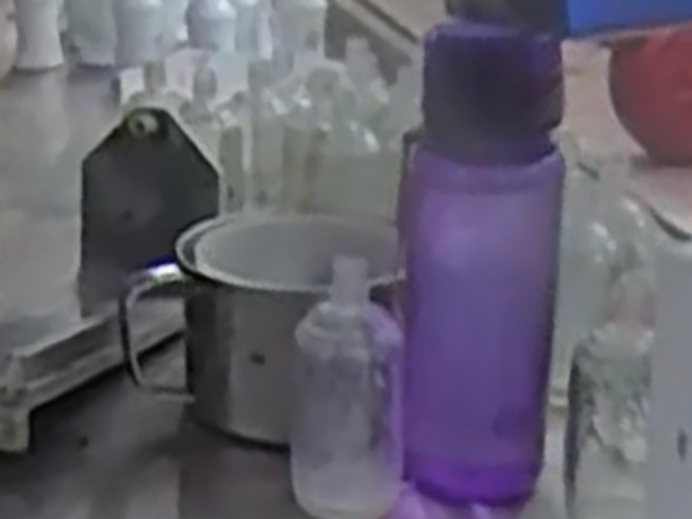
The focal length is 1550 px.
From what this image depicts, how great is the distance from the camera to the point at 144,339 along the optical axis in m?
0.906

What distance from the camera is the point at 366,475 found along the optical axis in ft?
2.455

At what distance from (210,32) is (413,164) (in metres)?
0.893

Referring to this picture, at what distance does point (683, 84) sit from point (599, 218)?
0.406 m

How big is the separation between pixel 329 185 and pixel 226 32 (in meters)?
0.567

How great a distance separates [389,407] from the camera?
29.72 inches

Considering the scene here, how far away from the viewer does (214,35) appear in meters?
1.579

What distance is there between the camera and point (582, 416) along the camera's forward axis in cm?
75.3

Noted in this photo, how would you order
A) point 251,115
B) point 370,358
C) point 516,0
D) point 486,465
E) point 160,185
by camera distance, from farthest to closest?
point 251,115
point 160,185
point 486,465
point 370,358
point 516,0

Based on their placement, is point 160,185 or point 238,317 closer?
point 238,317

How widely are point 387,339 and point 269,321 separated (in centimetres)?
9.5

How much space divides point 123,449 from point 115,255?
0.226m

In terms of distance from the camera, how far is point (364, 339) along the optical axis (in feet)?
2.354

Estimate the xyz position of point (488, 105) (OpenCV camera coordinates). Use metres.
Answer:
(0.063, -0.068, 0.694)

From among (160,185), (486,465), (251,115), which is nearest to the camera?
(486,465)

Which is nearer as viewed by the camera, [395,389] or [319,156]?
[395,389]

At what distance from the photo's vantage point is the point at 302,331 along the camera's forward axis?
0.729 meters

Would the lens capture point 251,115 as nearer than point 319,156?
No

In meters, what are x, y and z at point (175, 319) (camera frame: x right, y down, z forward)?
(-0.101, 0.036, 0.917)

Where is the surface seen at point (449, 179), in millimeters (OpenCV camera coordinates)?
(47, -36, 709)

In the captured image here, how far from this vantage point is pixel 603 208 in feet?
2.862

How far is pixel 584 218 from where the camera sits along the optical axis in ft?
2.764

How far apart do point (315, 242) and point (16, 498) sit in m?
0.232
